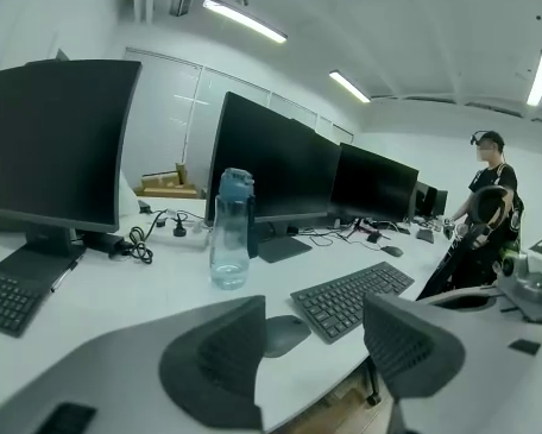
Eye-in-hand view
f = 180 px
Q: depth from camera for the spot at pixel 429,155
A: about 2.68 m
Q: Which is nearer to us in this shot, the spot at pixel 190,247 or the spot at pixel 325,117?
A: the spot at pixel 190,247
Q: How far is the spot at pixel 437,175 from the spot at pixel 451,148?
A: about 0.66 m
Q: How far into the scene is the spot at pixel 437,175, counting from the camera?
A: about 2.56 m
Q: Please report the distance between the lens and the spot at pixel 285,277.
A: about 0.47 m
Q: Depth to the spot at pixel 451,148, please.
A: about 2.32 m
